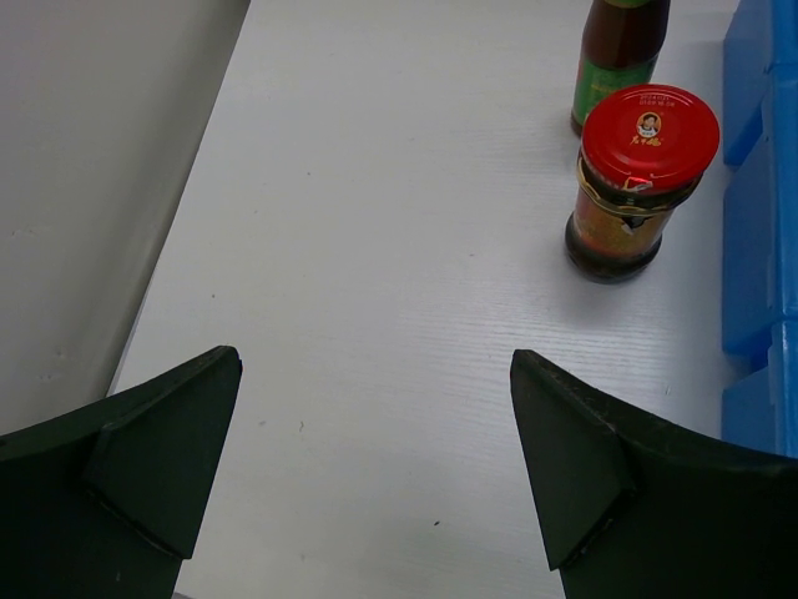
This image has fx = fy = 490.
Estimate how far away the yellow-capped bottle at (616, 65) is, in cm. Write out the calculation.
Physical size ≈ 5.0 cm
Opposite edges: (578, 60), (652, 71)
Size in pixels = √((652 − 578)² + (71 − 60)²) = 75 px
Depth = focal length × physical size / size in pixels = 490 × 5.0 / 75 = 32.7 cm
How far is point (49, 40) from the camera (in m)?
0.406
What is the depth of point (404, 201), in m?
0.435
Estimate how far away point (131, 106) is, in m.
0.492
